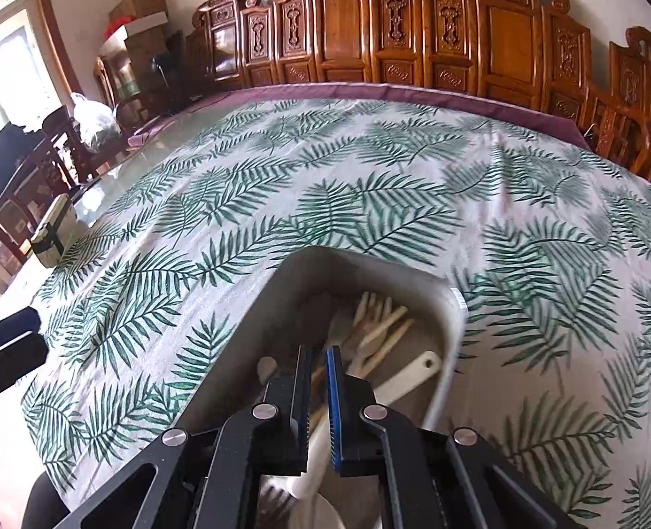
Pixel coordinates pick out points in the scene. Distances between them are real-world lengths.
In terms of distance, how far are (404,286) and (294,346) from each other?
0.090 m

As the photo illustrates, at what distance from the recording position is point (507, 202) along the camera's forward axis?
0.940ft

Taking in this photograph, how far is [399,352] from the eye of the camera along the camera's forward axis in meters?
0.193

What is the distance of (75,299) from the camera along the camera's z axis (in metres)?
0.289

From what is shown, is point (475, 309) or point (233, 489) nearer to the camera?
point (233, 489)

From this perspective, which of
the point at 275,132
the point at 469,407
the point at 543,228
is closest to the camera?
the point at 469,407

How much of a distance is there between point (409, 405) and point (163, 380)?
0.647 ft

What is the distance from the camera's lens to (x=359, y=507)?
12.9cm

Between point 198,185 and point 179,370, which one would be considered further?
point 198,185

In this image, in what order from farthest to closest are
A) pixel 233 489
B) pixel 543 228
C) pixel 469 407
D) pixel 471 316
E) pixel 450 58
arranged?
1. pixel 450 58
2. pixel 543 228
3. pixel 471 316
4. pixel 469 407
5. pixel 233 489

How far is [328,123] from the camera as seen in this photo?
0.485m

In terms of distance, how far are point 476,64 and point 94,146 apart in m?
1.955

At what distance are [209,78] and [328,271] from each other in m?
1.808

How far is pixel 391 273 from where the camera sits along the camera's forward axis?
0.186 meters

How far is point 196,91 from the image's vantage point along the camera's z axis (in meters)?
1.460

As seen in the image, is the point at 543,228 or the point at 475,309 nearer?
the point at 475,309

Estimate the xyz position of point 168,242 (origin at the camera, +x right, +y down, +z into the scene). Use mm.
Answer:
(-195, -30, 325)

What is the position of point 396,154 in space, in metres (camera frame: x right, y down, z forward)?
(0.099, -0.155, 0.378)

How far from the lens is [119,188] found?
1.619 feet

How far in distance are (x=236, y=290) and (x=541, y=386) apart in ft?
0.888

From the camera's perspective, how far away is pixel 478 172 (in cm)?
33.2

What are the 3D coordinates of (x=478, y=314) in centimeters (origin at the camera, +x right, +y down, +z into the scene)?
(12.2, 3.8, 20.5)

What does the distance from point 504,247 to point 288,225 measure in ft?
0.734
